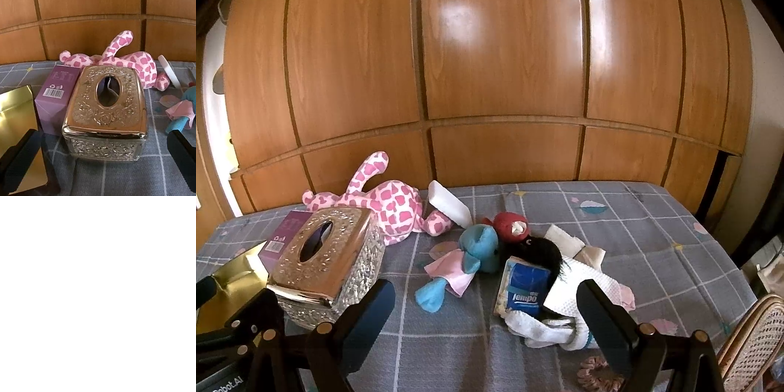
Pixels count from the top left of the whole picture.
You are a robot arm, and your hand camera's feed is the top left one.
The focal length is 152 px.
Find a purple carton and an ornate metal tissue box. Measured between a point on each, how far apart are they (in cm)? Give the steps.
Purple carton: pixel (56, 96), depth ≈ 25.1 cm
Ornate metal tissue box: pixel (107, 108), depth ≈ 21.4 cm
Gap across the image ≈ 8.7 cm
Depth gap = 25.1 - 21.4 = 3.7 cm
Total distance = sqrt(gap across the image^2 + depth gap^2) = sqrt(8.7^2 + 3.7^2) = 9.5 cm
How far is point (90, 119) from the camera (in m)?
0.20
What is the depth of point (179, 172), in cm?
21.6
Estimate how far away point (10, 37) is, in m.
0.55
